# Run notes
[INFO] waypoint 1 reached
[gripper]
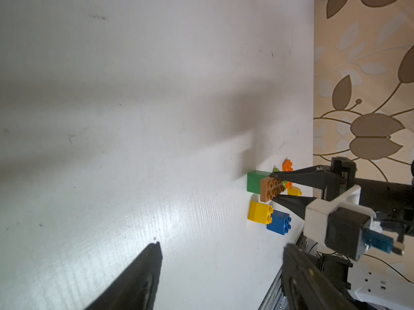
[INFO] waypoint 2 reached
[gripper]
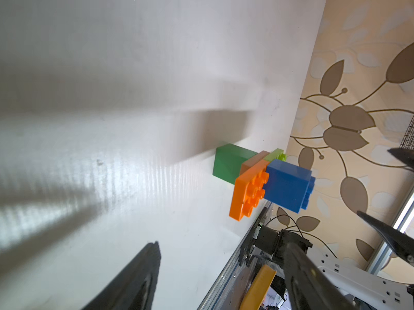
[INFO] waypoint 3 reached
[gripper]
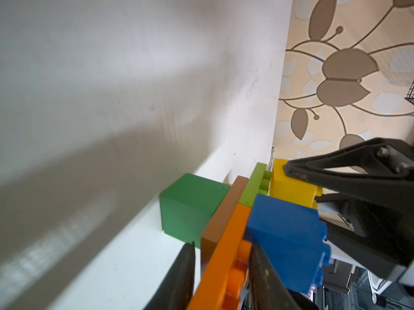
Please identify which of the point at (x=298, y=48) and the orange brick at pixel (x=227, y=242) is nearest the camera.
the orange brick at pixel (x=227, y=242)
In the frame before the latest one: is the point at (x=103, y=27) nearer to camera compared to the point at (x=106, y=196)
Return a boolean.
true
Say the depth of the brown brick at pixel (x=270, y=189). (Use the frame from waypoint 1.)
0.274 m
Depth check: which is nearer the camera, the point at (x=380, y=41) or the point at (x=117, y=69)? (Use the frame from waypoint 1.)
the point at (x=117, y=69)
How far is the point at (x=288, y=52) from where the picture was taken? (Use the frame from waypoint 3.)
0.513 m
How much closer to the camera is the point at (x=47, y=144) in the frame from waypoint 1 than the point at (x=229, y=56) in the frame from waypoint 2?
0.034 m
